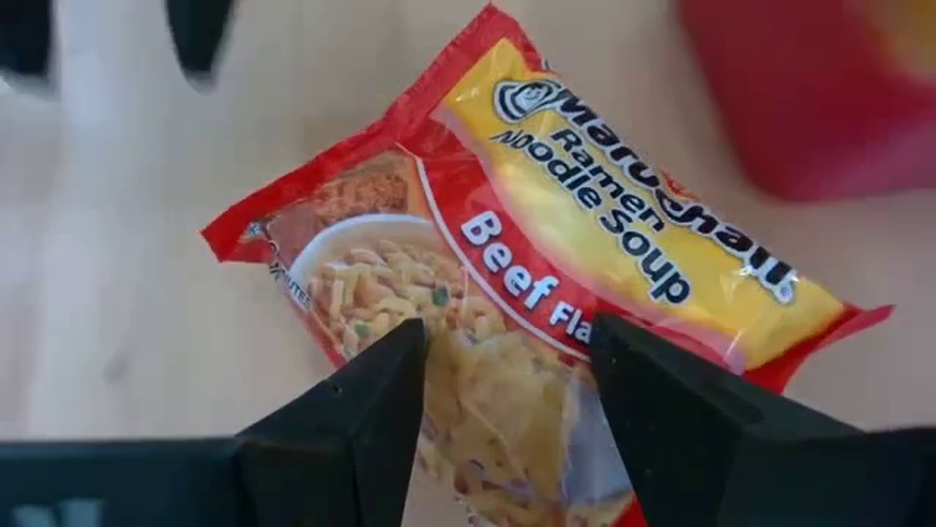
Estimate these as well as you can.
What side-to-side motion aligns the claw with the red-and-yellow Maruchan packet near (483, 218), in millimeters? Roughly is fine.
6 to the left

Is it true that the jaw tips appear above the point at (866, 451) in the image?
yes

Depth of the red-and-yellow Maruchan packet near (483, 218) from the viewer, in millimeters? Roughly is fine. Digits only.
114

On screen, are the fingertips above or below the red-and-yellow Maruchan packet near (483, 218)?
below

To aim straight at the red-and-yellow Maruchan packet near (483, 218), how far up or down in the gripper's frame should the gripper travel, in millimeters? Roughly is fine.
26 up

